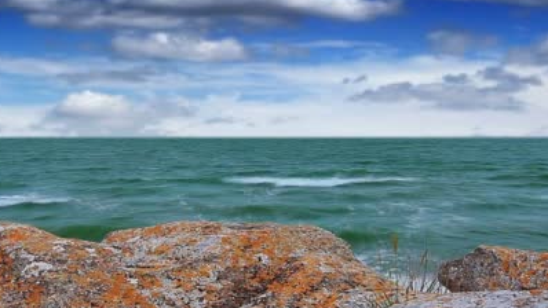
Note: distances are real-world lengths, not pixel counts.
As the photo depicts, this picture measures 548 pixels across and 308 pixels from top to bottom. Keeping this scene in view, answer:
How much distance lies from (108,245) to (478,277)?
3.85 meters

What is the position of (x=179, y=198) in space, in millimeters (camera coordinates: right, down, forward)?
(-6194, 2952, 36919)

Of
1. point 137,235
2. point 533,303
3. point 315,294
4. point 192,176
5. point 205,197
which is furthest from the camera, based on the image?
point 192,176

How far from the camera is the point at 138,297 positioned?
4.43 m

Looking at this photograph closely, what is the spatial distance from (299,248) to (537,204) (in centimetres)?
3156

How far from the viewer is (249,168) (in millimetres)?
66136

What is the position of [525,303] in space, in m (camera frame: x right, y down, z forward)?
(1.39, 0.83, 3.12)

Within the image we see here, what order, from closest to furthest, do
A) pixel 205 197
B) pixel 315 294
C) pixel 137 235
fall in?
pixel 315 294, pixel 137 235, pixel 205 197

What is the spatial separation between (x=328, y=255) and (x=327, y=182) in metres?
44.1

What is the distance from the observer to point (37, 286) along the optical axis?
14.4 feet

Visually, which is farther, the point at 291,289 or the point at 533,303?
the point at 291,289

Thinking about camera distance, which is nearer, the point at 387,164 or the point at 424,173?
the point at 424,173

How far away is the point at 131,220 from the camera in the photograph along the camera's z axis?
28.6m

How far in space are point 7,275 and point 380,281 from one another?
10.1ft

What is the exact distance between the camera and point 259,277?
15.7 feet

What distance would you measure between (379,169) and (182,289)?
58.8 metres

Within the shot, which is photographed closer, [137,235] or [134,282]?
[134,282]

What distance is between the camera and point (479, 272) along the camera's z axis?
605cm

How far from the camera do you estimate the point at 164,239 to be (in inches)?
220

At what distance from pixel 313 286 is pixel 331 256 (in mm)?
893

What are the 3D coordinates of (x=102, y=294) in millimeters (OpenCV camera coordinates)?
(-1347, 1110, 4382)

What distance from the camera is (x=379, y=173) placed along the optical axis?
56375 millimetres

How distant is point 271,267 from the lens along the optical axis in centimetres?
491
